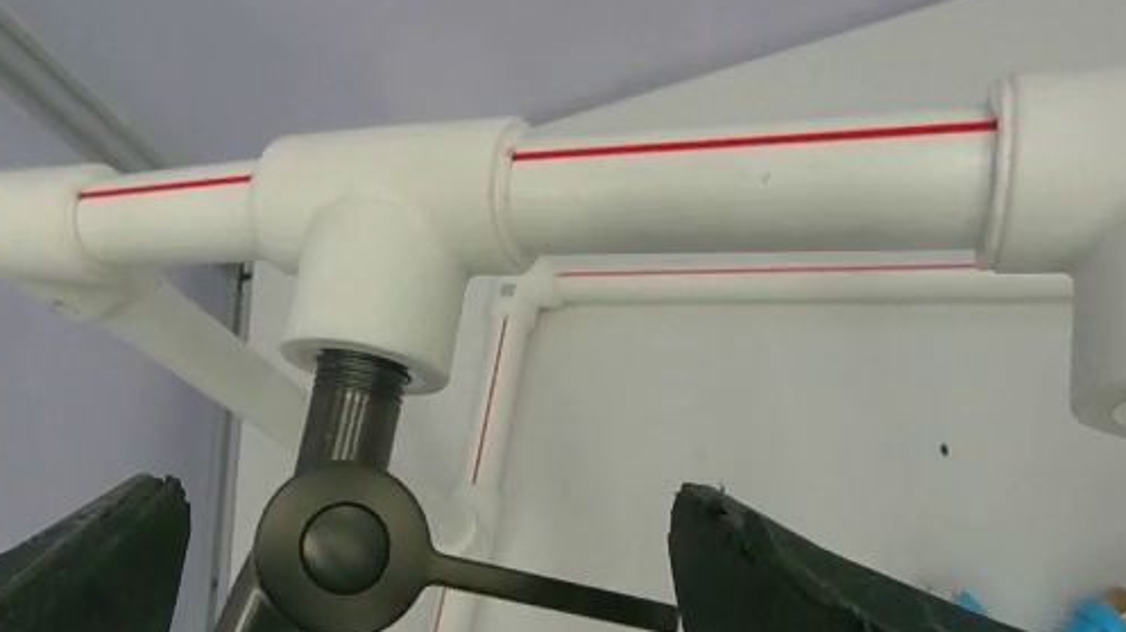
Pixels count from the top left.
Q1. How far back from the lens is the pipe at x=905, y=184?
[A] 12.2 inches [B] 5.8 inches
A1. [B]

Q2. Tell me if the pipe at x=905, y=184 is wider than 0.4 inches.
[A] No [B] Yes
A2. [B]

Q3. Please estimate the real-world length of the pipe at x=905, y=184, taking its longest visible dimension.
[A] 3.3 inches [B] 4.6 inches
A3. [A]

